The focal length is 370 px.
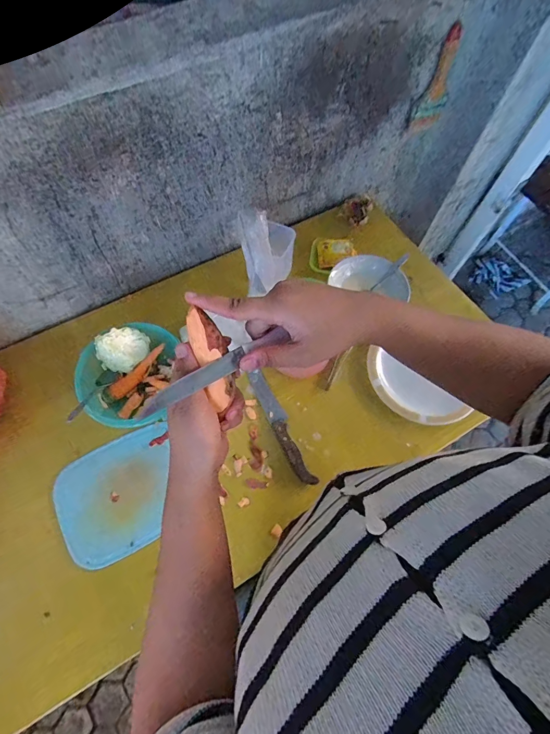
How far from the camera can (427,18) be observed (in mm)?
663

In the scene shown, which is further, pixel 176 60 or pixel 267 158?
pixel 267 158

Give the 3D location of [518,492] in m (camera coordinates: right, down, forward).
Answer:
(0.148, 0.076, 0.228)

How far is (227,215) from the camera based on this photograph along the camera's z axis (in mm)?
786

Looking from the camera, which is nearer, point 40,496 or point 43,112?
point 43,112

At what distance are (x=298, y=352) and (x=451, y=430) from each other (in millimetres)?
458

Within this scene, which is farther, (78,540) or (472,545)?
(78,540)

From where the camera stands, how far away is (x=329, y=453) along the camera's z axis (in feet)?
2.20

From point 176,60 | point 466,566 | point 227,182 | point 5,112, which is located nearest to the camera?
point 466,566

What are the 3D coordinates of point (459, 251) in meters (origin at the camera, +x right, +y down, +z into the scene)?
(0.660, -0.415, 1.343)

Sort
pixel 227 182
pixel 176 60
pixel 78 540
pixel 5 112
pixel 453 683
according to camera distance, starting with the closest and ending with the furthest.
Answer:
pixel 453 683 < pixel 5 112 < pixel 176 60 < pixel 78 540 < pixel 227 182

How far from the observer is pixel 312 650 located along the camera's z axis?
210 mm

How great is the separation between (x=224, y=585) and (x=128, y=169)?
0.61m

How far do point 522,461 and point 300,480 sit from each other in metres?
0.43

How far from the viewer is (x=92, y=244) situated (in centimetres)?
67.8

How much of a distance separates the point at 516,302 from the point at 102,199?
1791 mm

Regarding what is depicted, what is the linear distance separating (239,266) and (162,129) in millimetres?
338

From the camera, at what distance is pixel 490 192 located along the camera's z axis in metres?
1.08

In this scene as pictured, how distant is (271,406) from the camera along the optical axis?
0.69 metres

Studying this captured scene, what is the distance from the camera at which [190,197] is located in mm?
707

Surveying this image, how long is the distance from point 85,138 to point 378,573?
25.14 inches

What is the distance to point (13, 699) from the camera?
20.71 inches

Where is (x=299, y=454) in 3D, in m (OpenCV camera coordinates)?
(0.042, 0.154, 0.658)
